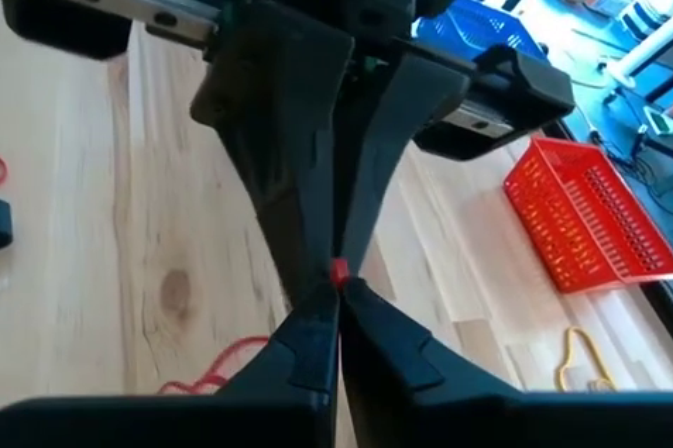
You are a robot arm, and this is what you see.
[request] which way would the blue basket @ [474, 27] have to go, left or right, to be in the middle of the frame horizontally?
a: right
b: left
[reply] b
[request] Which horizontal direction must the red basket @ [570, 165] itself travel to be centred in the picture?
a: left
b: right
[reply] a
[request] Suppose the fingers open to 30 cm. Is the red basket @ [570, 165] narrow enough to slip between them?
a: No
b: Yes
[reply] b
[request] Down or up in the picture: which way must the red basket @ [570, 165] go to end up at the blue basket @ [474, 27]?
a: down
b: up
[reply] b
